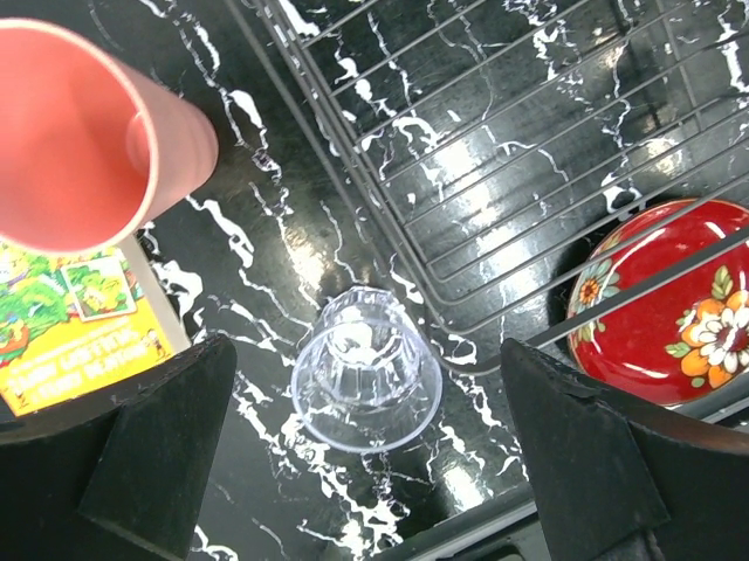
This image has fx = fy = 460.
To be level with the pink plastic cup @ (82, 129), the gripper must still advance 14.6 cm.
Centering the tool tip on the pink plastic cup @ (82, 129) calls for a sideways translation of 16.3 cm to the left.
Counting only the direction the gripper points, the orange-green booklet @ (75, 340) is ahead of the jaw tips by 8.7 cm.
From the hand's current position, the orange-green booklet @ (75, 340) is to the left.
